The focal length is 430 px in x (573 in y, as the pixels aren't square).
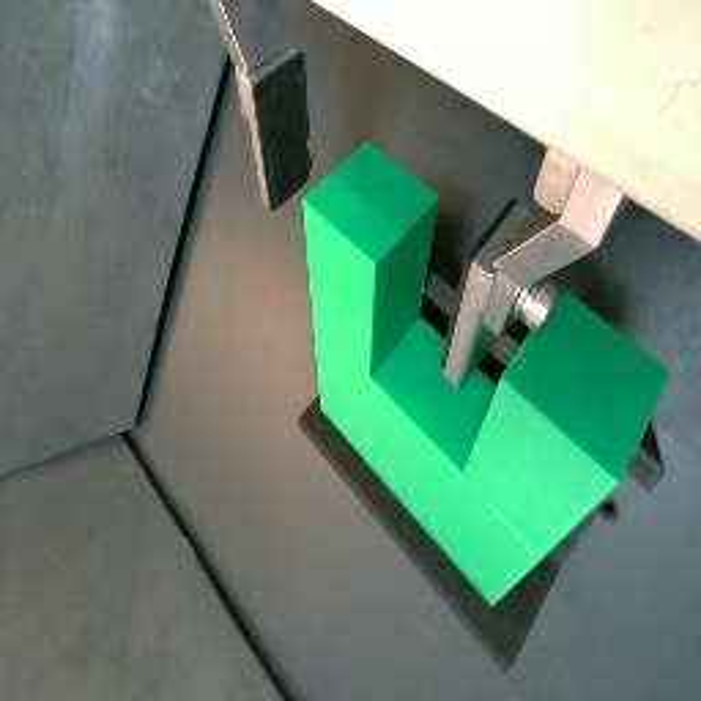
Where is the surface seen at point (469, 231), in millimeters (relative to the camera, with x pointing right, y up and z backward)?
(58, 41, -197)

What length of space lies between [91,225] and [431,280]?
9.60 inches

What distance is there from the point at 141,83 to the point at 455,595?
27.6 cm

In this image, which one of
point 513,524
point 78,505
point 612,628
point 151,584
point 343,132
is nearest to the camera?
point 513,524

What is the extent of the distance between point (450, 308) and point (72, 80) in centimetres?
25.3

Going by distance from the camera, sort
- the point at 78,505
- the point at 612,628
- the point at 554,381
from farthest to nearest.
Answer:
the point at 78,505, the point at 612,628, the point at 554,381

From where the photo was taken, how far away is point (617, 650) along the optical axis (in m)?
0.18

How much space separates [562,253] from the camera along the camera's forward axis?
93 mm

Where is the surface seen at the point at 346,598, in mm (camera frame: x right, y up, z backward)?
(2, -110, -252)

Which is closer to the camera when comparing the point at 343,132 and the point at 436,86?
the point at 436,86

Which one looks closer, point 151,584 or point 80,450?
point 151,584

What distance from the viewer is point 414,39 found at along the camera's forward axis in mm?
78

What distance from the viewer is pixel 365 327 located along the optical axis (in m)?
0.14

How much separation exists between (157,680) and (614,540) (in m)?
0.28

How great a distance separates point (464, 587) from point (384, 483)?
47mm

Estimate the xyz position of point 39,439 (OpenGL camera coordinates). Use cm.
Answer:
(-24.3, -5.4, -33.9)

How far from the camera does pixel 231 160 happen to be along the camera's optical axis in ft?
0.90

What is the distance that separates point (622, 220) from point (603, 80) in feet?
0.43

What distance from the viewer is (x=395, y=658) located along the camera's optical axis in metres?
0.24

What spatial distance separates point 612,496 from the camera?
0.17 m

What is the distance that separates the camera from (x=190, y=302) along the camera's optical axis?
1.007ft

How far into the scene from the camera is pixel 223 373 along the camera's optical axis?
294 millimetres

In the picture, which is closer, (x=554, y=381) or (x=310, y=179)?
(x=554, y=381)
